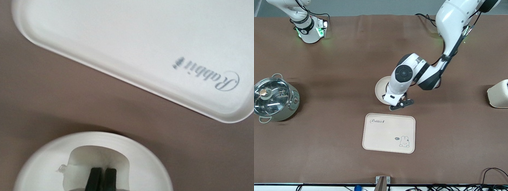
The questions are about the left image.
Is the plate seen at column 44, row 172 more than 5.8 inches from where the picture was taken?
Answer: yes
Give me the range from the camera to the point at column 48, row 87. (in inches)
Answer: about 9.7 inches
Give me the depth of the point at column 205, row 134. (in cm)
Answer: about 27.7 centimetres
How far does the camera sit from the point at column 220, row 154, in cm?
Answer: about 28.5 centimetres
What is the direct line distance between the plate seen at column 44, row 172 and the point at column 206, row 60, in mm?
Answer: about 243 millimetres
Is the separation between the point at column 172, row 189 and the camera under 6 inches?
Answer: no
